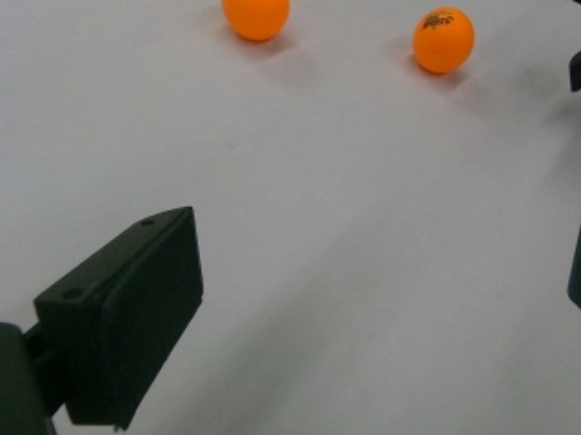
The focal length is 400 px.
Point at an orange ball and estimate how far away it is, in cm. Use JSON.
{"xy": [258, 26], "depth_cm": 23.1}
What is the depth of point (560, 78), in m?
0.309
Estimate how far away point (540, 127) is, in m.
0.267
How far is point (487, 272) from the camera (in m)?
0.190
